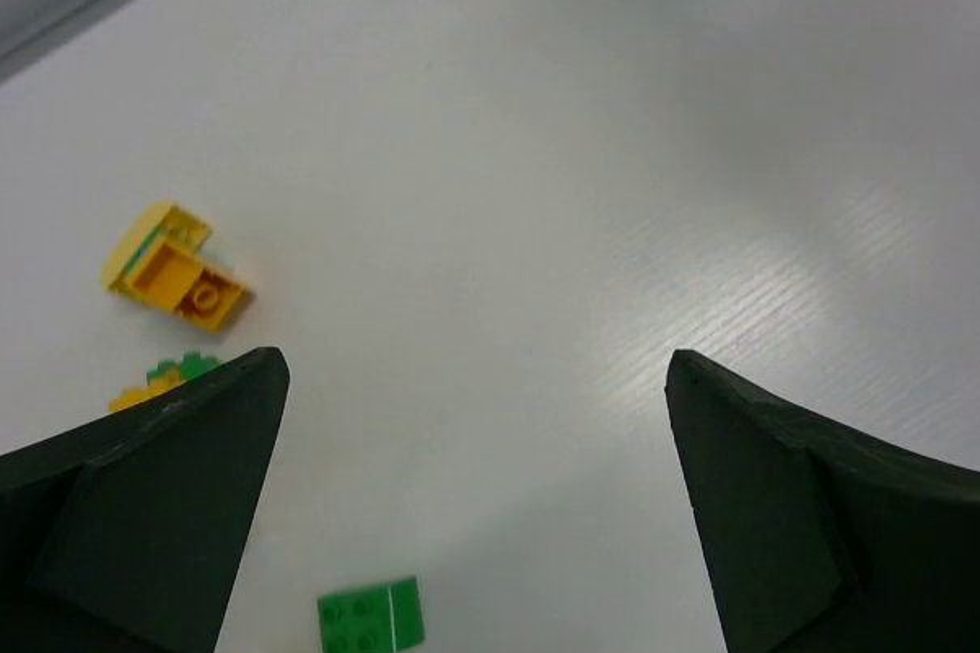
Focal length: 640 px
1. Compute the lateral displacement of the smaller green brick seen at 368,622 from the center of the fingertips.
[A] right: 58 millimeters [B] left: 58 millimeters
[B]
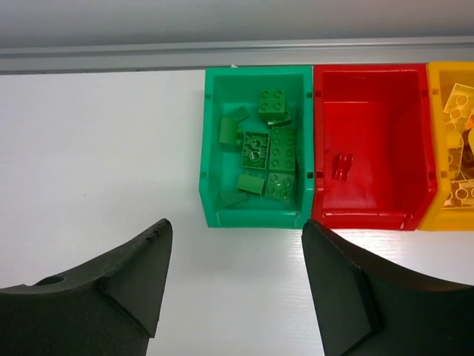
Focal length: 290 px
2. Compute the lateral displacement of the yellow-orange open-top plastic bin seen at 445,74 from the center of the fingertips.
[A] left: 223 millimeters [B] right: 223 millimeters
[B]
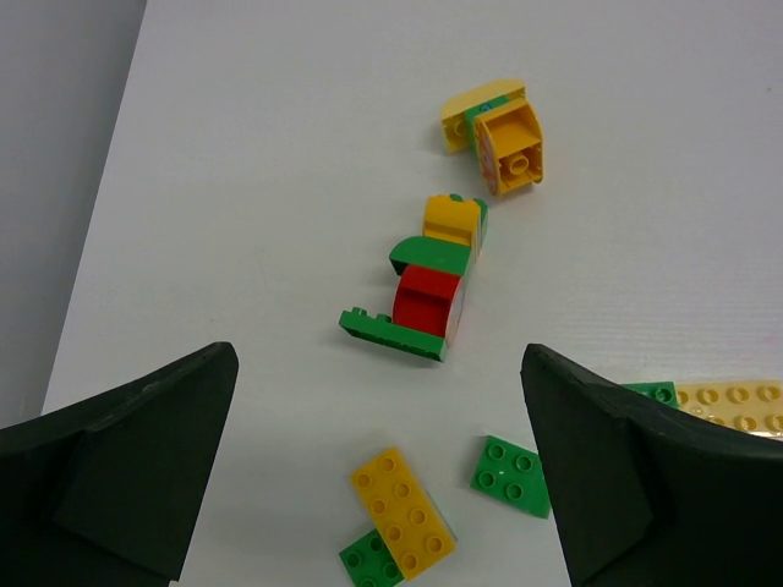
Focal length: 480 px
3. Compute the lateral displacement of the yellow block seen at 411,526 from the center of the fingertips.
Right: 15 millimeters
